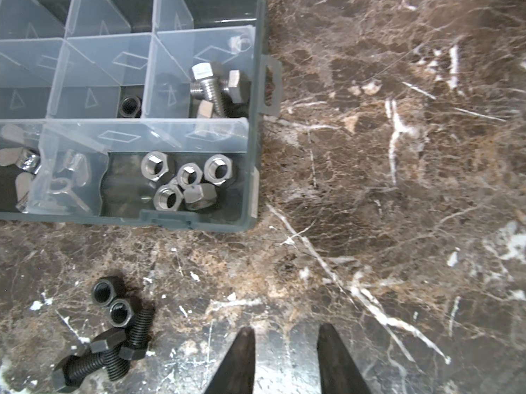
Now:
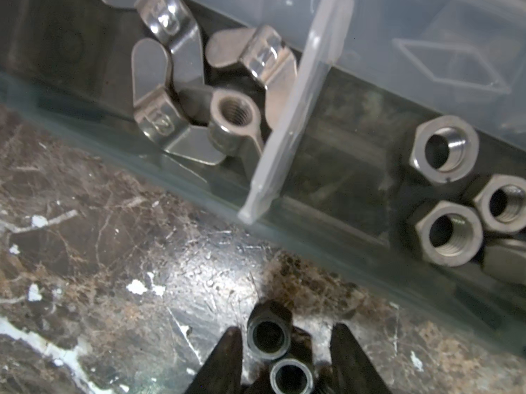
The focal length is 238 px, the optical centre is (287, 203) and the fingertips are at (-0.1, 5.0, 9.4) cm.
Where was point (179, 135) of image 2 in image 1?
[40, 207]
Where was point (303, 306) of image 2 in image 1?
[128, 273]
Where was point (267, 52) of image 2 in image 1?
[70, 158]
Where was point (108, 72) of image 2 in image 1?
[10, 193]
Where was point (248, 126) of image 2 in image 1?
[62, 188]
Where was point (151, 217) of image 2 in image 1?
[40, 259]
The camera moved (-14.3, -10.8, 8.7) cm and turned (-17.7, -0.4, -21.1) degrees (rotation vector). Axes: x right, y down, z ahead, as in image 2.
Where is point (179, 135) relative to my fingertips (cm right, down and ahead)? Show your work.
Match in image 1: (40, 207)
Lens distortion: small
Without the rotation = (40, 207) rotated by (17.7, 0.4, 21.1) degrees = (48, 33)
Shift in x = 48 - 179 = -131 px
Pixels from centre = 48 - 287 = -239 px
Depth = (focal length · move right - pixels from centre · move ahead) / shift = (238 · (-14.3) - (-239) · 8.7) / (-131) = (-3403.4 - (-2079.3)) / (-131) = -1324.1 / (-131) = 10.1 cm
Right of the camera ≈ -4.6 cm
Down from the camera ≈ -2.7 cm
From the fingertips = (right, down, depth) - fingertips = (-4.6, -2.7, 10.1) - (-0.1, 5.0, 9.4) = (-4.5, -7.7, 0.7) cm
Between the fingers? no
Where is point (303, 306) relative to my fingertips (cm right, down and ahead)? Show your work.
Match in image 1: (128, 273)
Lens distortion: small
Without the rotation = (128, 273) rotated by (17.7, 0.4, 21.1) degrees = (130, 139)
Shift in x = 130 - 303 = -173 px
Pixels from centre = 130 - 287 = -157 px
Depth = (focal length · move right - pixels from centre · move ahead) / shift = (238 · (-14.3) - (-157) · 8.7) / (-173) = (-3403.4 - (-1365.9)) / (-173) = -2037.5 / (-173) = 11.8 cm
Right of the camera ≈ 0.8 cm
Down from the camera ≈ 4.8 cm
From the fingertips = (right, down, depth) - fingertips = (0.8, 4.8, 11.8) - (-0.1, 5.0, 9.4) = (0.9, -0.2, 2.4) cm
Between the fingers? no
